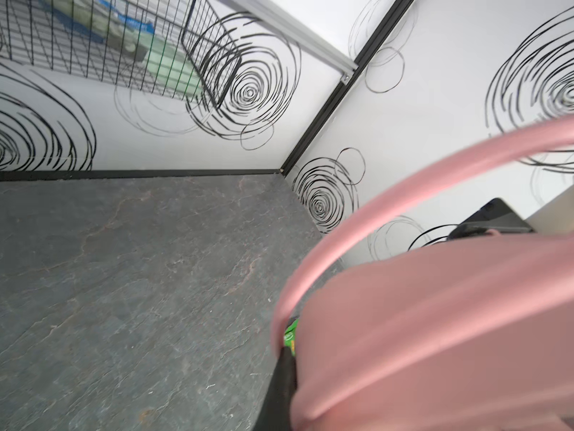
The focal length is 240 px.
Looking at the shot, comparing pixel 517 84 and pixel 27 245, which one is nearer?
pixel 27 245

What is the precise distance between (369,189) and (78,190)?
2.455 ft

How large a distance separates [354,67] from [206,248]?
2.148 ft

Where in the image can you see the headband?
(480, 317)

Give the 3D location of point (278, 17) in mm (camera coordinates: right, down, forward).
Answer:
(-15, -371, 489)

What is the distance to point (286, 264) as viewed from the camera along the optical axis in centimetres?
68.6

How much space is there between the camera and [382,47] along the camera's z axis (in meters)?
0.71

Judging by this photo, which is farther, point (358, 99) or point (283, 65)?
point (358, 99)

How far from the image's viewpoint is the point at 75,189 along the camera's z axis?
499 millimetres

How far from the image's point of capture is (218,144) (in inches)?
28.39

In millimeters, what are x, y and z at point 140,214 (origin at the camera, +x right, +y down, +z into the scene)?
(-318, -2, 541)

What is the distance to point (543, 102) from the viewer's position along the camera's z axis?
0.50m

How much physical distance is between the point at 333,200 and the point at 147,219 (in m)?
0.59

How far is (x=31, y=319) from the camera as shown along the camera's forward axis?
36.1 centimetres

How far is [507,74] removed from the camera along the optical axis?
0.53 meters

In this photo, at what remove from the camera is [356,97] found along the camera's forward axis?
2.565 feet

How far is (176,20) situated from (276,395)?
51.9cm

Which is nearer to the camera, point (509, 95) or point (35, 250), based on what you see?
point (35, 250)
